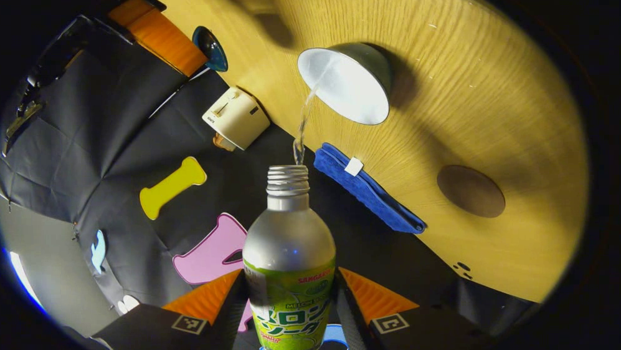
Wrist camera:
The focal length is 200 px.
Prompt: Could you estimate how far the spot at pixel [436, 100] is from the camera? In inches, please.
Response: 5.3 inches from the camera.

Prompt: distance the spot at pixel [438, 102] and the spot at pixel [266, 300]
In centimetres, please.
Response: Roughly 21.5 centimetres.

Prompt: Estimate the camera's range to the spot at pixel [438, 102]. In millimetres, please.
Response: 135 millimetres, roughly.

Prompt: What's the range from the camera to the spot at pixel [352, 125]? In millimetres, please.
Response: I'd say 316 millimetres.

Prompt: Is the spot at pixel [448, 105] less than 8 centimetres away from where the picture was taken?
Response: no

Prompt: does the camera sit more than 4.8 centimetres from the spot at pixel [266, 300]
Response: yes

